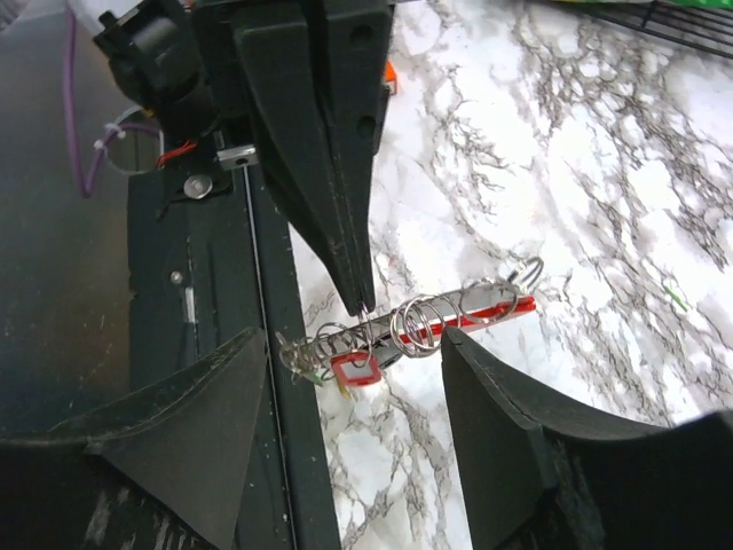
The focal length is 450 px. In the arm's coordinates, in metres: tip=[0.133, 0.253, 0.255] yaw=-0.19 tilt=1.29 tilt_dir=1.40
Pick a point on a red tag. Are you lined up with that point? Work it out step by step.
Red tag: pixel (352, 369)
Going straight down, the gripper lands at: (366, 381)
Offset right in the image ≈ -0.007 m
Offset up in the image ≈ 0.005 m
Image right, in the arm's axes = (cos(yaw), sin(yaw)) = (cos(-0.19), sin(-0.19)) = (0.982, -0.189)
Image up, in the arm's axes = (-sin(yaw), cos(yaw)) = (0.189, 0.982)
Move = offset right * image right + offset up * image up = -0.007 * (0.982, -0.189) + 0.005 * (0.189, 0.982) = (-0.006, 0.006) m
New position = tip + move = (0.133, 0.253) + (-0.006, 0.006) = (0.127, 0.259) m
Length of the move = sqrt((-0.006)^2 + 0.006^2) = 0.008 m
Lined up (within 0.02 m)? 0.008 < 0.02, so yes
